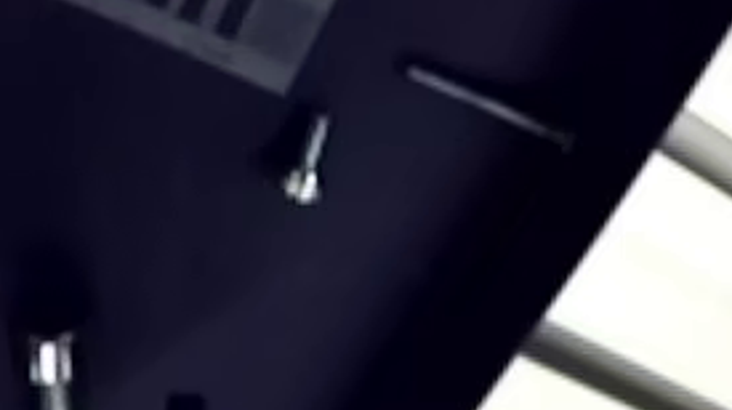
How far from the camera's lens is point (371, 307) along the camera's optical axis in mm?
188

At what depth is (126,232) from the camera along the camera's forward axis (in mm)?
179

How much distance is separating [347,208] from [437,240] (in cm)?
1.8

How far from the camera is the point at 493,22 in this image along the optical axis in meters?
0.168

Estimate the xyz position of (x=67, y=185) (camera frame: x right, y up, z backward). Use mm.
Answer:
(-52, 4, -174)

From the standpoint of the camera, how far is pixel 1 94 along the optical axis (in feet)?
0.544

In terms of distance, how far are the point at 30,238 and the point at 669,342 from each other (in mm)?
129

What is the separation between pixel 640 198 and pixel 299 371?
7.4cm

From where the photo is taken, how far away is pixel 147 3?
0.533 ft

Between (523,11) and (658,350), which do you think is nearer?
(523,11)

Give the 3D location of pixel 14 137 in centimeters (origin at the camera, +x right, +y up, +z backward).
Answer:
(-6.0, 1.3, -16.9)

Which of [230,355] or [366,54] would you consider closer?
[366,54]

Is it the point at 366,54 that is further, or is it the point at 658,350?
the point at 658,350

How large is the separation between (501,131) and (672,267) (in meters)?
0.050

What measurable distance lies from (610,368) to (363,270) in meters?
0.064

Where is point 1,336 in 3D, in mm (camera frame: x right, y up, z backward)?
(-70, -25, -185)

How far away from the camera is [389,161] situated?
0.580 feet

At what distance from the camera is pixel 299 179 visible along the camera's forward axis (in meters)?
0.170

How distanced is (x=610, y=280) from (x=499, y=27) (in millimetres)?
59

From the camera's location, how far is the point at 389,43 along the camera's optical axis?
6.63 inches

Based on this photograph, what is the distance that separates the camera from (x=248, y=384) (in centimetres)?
19.4
